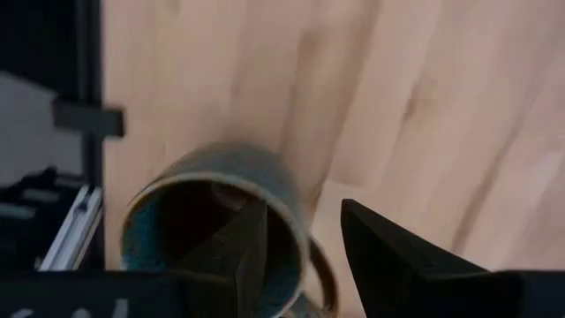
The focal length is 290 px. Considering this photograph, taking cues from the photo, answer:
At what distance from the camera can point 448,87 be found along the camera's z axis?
21.5 centimetres

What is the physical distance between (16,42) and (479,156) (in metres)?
0.37

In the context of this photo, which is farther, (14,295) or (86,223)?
(86,223)

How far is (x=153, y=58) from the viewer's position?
0.22 m

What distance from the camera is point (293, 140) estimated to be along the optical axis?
0.767 ft

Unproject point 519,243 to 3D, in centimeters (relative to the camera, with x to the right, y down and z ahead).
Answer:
(21.6, 7.4, 25.8)

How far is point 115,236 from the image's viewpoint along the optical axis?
0.27 m

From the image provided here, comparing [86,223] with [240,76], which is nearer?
[240,76]

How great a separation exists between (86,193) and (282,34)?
216 millimetres

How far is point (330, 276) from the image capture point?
27.8 cm

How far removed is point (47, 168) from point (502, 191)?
1.287 feet

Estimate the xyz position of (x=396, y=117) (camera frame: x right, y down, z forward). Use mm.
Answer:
(91, -34, 224)

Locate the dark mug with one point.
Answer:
(184, 219)

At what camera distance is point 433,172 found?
0.783ft

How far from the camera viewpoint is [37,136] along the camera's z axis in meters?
0.24

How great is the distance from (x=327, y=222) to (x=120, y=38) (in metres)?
0.22

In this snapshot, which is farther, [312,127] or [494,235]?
[494,235]

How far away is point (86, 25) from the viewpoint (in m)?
0.21
